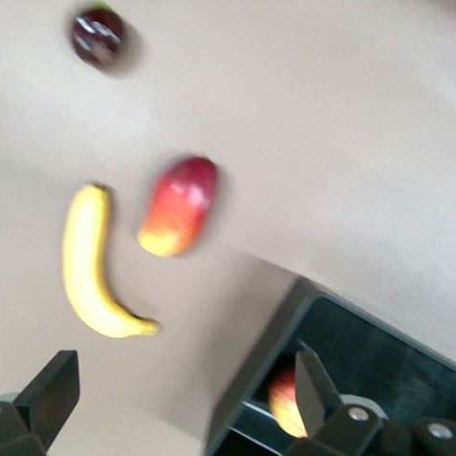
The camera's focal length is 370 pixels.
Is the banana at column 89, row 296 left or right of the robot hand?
left
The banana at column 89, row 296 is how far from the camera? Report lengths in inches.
16.8
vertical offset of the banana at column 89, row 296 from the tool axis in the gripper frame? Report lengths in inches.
1.4 down
